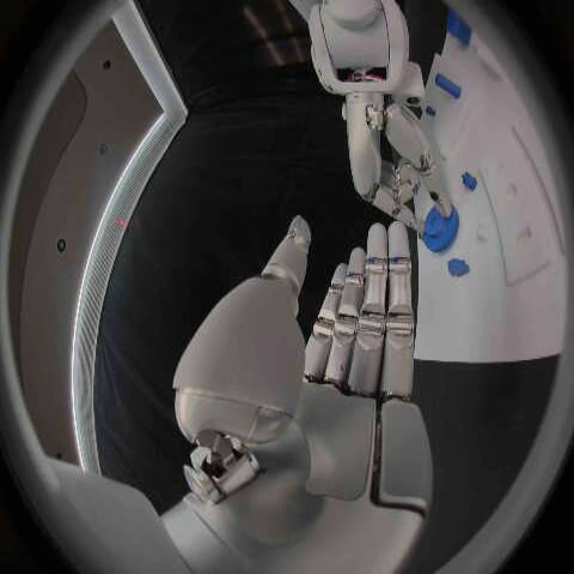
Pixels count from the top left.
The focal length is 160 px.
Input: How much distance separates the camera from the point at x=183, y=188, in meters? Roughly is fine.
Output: 0.84 meters
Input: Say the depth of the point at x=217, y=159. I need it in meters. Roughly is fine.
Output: 0.89 meters
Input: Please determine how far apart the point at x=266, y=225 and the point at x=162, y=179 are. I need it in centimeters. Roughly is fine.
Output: 93 centimeters
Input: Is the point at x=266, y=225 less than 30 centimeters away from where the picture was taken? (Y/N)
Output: N
